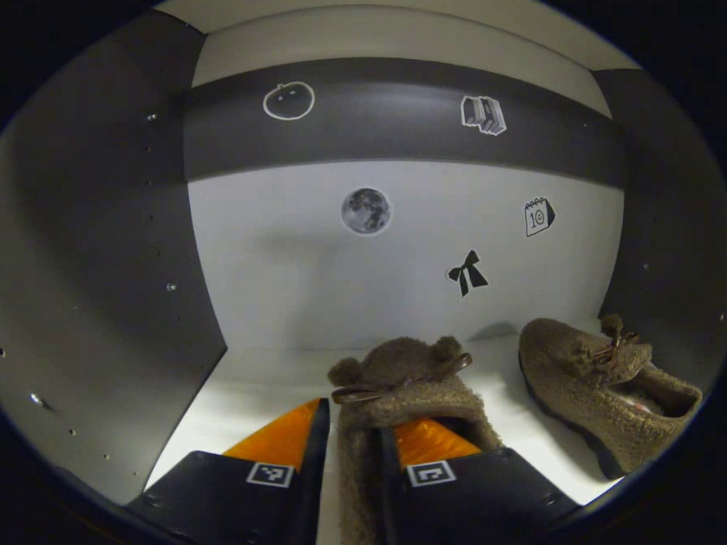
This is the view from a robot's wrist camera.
ok so pixel (344,329) and pixel (400,175), which one is further away from the camera in this shot Answer: pixel (344,329)
ok so pixel (393,416) and pixel (423,324), which one is further away from the camera in this shot Answer: pixel (423,324)
ok so pixel (164,133) and pixel (559,286), which one is further away from the camera in this shot Answer: pixel (559,286)
I want to know how far pixel (251,455) is from the camera. Roughly is fine. Answer: about 0.07 metres
How far do you reckon pixel (251,455) is from pixel (164,133)? Roughly is fine. Answer: about 0.25 metres
